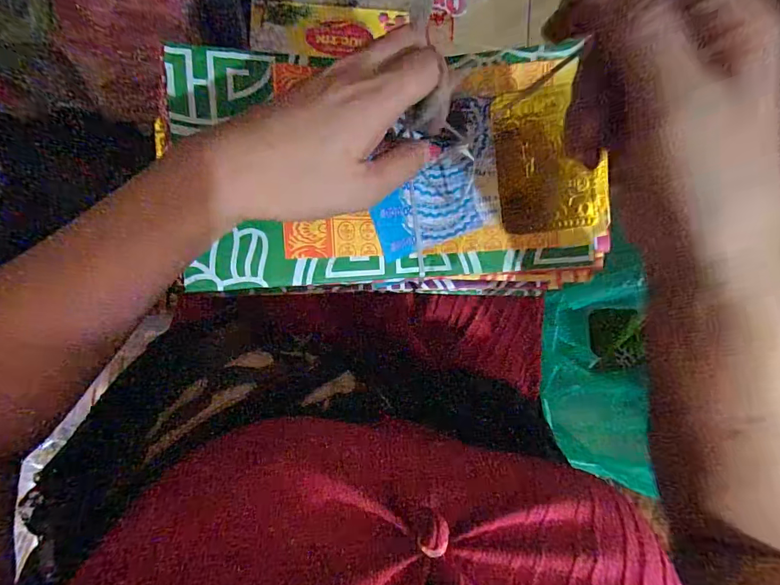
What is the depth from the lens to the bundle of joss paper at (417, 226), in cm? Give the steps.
Edge pixels: (159, 146), (561, 146)
Actual size across the view ≈ 26.1 cm
Size in pixels = 561 - 159 = 402 px
Focal length ≈ 420 px
Distance = focal length * actual size / size in pixels = 420 * 26.1 / 402 = 27.3 cm
